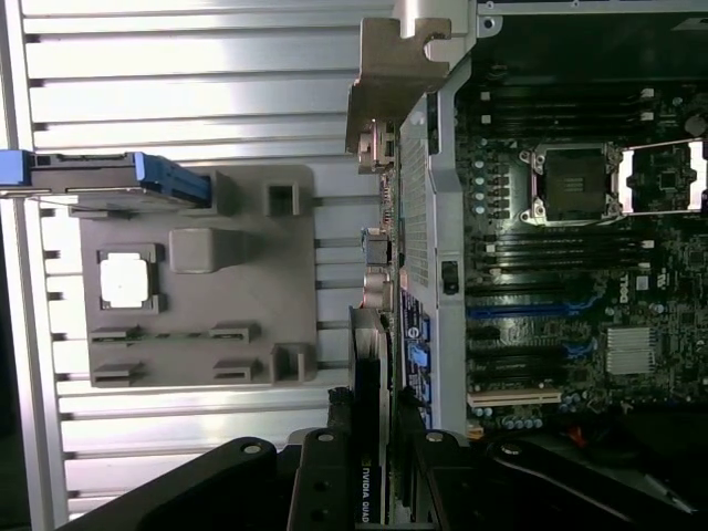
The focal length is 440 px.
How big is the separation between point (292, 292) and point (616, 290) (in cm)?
30.9

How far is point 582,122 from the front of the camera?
1.303 feet

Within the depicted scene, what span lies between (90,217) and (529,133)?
1.322 ft

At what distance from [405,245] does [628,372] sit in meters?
0.25

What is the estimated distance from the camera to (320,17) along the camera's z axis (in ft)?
1.32

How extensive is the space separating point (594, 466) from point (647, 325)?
0.484 ft

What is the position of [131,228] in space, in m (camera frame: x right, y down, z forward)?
(-0.208, -0.039, 0.405)

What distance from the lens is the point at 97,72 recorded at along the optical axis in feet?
1.33

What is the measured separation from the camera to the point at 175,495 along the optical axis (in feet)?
0.26

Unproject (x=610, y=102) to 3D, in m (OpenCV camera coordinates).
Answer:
(0.236, -0.154, 0.395)

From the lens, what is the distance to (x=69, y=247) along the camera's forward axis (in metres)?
0.41

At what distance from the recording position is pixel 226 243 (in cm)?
31.5

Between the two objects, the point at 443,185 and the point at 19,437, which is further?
the point at 19,437

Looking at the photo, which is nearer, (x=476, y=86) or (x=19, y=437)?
(x=476, y=86)

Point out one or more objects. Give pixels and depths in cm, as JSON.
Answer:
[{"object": "gpu", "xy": [371, 354], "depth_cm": 14.2}, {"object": "motherboard", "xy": [575, 277], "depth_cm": 40.9}]

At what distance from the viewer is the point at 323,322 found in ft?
1.40

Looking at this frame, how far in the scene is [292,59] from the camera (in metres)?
0.41

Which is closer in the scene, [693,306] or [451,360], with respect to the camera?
[451,360]
